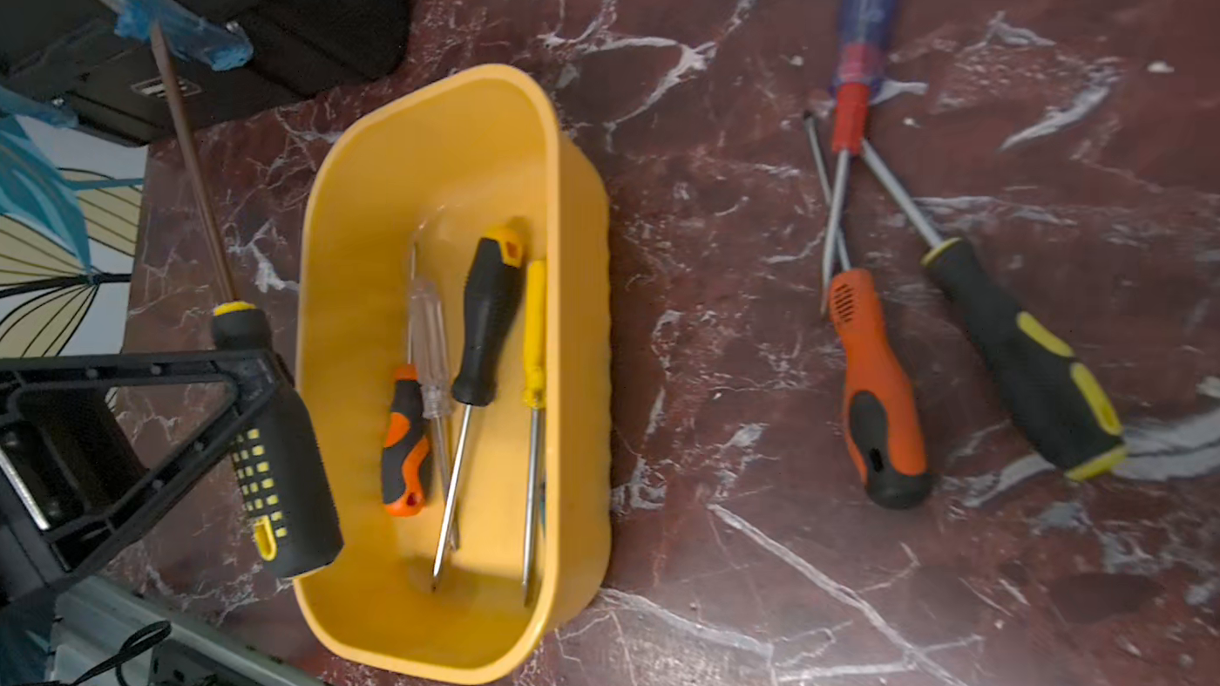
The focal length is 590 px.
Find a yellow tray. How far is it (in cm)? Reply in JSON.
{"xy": [459, 159], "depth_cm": 31.5}
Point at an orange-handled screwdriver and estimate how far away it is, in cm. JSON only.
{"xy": [877, 406], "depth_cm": 20.6}
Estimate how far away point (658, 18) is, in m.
0.29
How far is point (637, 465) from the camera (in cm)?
27.9
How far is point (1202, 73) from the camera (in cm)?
19.0
